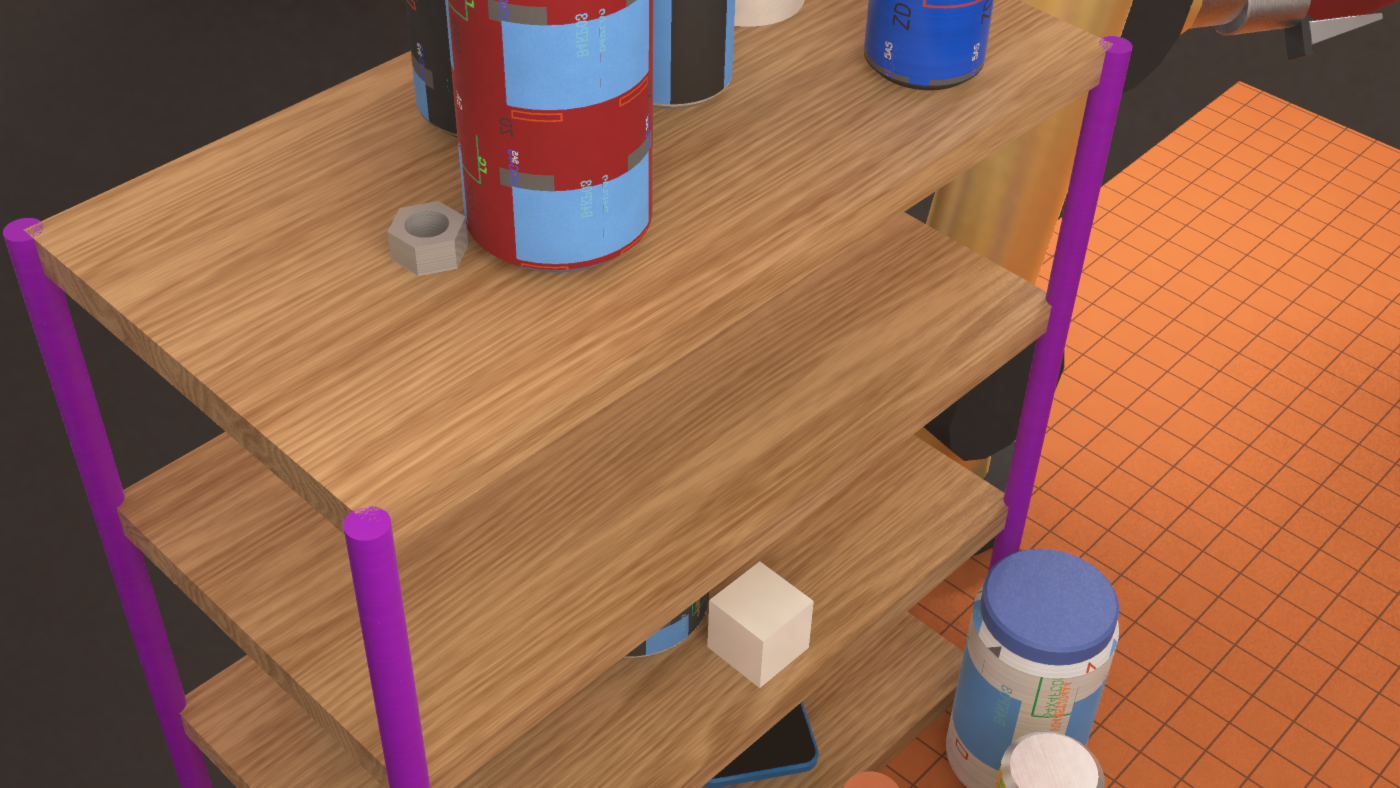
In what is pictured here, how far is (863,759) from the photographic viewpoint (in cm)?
101.0

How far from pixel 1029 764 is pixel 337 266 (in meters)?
0.45

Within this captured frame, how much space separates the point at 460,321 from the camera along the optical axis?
2.006 feet

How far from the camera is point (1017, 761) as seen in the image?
34.32 inches

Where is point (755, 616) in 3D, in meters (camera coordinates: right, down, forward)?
(0.028, 0.112, 0.849)

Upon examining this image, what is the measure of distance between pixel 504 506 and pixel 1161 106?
2.25 metres

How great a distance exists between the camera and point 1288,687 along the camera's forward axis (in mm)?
1079

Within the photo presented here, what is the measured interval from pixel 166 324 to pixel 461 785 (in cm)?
30.9

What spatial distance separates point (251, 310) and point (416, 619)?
6.21 inches

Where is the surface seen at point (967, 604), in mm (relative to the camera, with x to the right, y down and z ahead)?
(177, 140, 1123)

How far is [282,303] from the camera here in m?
0.62

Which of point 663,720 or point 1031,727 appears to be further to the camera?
point 1031,727

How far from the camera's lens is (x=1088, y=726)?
3.180ft

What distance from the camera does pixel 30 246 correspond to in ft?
2.11

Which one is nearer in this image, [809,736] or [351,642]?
[351,642]

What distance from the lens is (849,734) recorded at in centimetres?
102.3

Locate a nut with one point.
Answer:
(428, 238)

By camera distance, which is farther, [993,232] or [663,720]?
[993,232]
